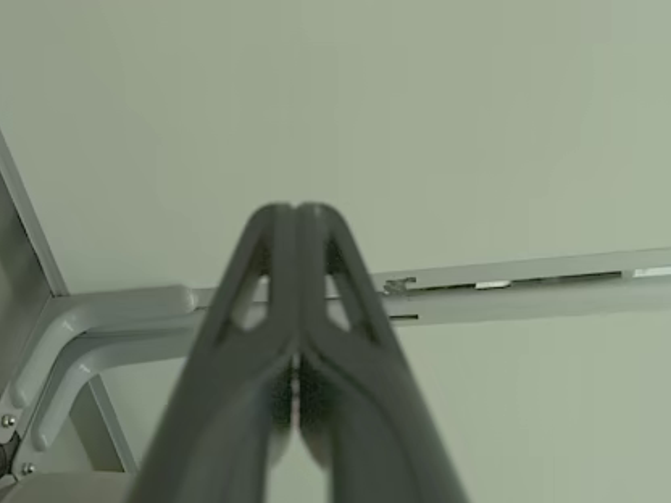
the surface at [579, 457] camera depth - 113.1 cm
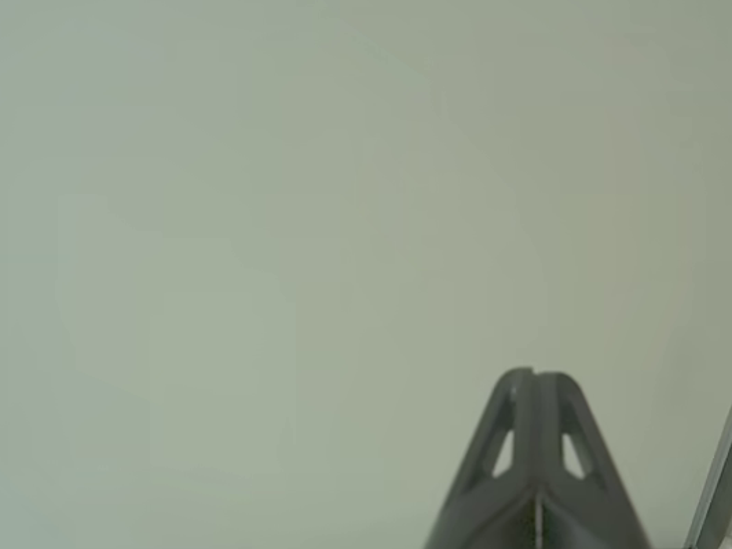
the surface at [99, 416] camera depth - 101.0 cm
